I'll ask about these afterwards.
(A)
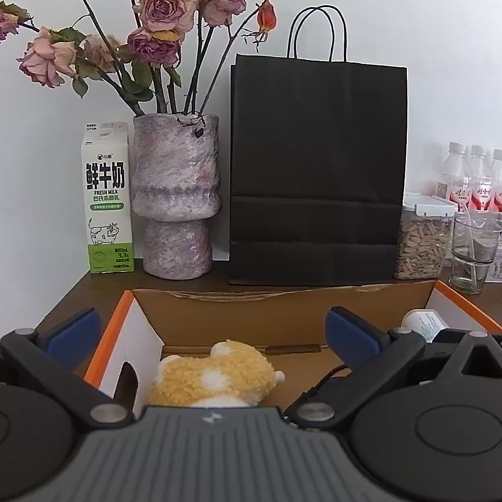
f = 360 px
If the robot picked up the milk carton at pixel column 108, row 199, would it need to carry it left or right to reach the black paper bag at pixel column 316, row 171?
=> right
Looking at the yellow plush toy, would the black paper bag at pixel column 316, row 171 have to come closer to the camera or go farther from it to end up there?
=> closer
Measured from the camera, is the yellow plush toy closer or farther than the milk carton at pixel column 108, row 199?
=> closer
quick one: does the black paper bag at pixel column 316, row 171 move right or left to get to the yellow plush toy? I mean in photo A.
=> left
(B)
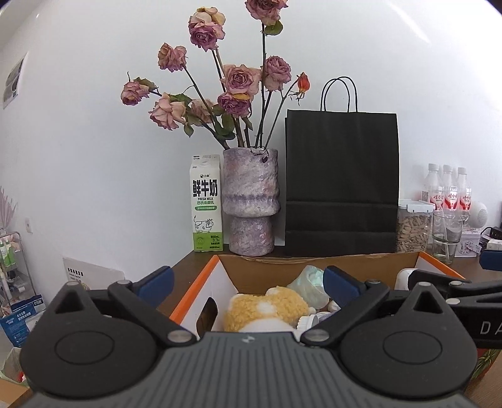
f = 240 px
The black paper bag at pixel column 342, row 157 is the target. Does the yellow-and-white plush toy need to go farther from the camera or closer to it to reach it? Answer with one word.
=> farther
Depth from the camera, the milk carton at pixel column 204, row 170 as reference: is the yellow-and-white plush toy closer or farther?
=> closer
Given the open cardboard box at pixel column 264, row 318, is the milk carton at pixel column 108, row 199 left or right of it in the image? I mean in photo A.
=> left
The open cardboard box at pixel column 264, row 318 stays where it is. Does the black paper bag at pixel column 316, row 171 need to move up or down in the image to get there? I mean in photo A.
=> down
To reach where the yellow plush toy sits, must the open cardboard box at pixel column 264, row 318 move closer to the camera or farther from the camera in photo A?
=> closer
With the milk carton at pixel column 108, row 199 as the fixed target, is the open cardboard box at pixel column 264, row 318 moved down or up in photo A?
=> up
